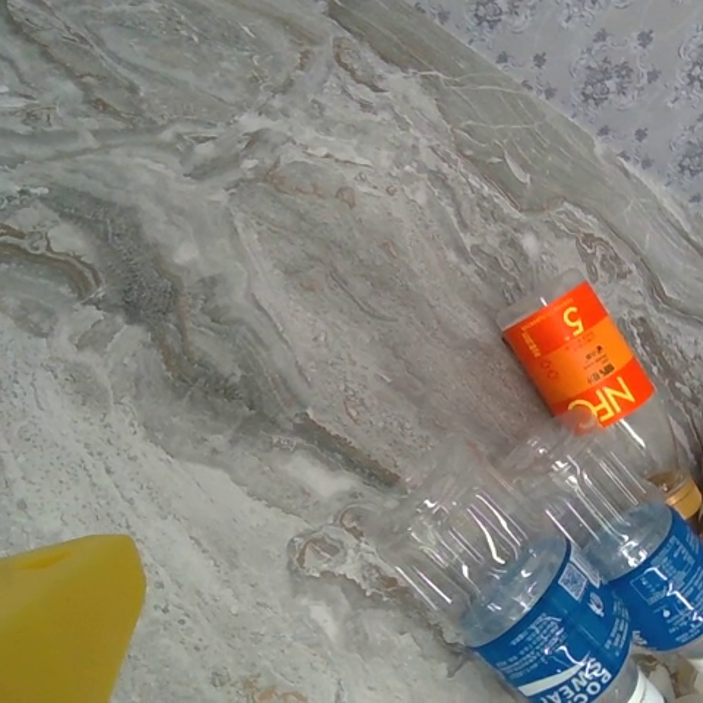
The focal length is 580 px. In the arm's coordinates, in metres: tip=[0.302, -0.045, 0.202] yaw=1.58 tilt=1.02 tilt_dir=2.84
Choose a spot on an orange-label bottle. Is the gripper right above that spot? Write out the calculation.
Orange-label bottle: pixel (582, 366)
Where the gripper would land: (227, 624)
Offset right in the image ≈ 0.160 m
Offset up in the image ≈ 0.133 m
Image right, in the arm's axes = (cos(yaw), sin(yaw)) = (cos(1.58), sin(1.58)) = (-0.009, 1.000)
Image up, in the arm's axes = (-sin(yaw), cos(yaw)) = (-1.000, -0.009)
Move = offset right × image right + offset up × image up = 0.160 × (-0.009, 1.000) + 0.133 × (-1.000, -0.009) = (-0.134, 0.159) m
New position = tip + move = (0.302, -0.045) + (-0.134, 0.159) = (0.168, 0.114) m
Distance to move = √((-0.134)² + 0.159²) = 0.208 m
Lined up (within 0.02 m)? 0.208 ≥ 0.02, so no
